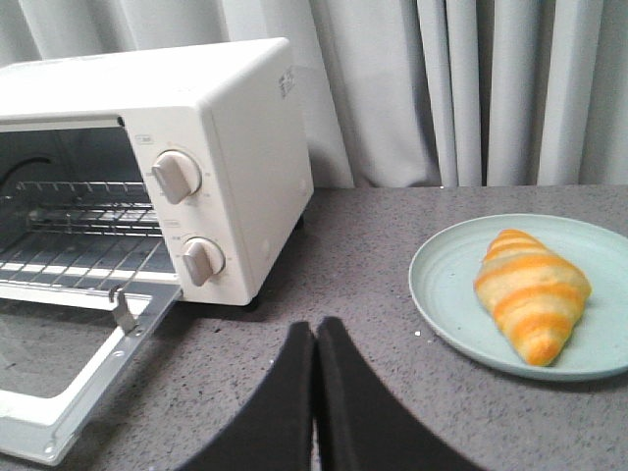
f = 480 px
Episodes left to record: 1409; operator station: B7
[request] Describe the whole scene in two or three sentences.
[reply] A white toaster oven with its door open stands on the left of a grey speckled surface, with two knobs on its front and a wire rack inside. On the right, a pale green plate holds an orange and cream croissant that looks like a toy. A light grey curtain hangs behind them, and the dark, blurry gripper points in from the bottom.
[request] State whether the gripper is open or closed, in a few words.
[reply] It looks closed.
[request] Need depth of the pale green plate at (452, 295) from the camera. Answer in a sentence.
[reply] From the viewpoint of this photo, the pale green plate at (452, 295) is 16.5 in away.
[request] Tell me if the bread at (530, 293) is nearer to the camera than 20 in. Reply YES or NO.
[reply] YES.
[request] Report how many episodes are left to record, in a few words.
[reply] 1409 episodes
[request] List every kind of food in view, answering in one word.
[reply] Croissant
